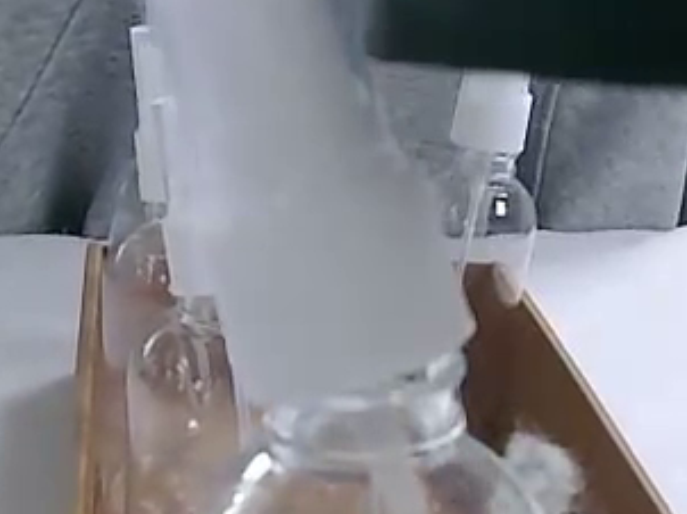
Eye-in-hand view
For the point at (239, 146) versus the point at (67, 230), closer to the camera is the point at (239, 146).
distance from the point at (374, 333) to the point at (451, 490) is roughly 0.9in
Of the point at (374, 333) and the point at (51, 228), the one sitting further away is the point at (51, 228).
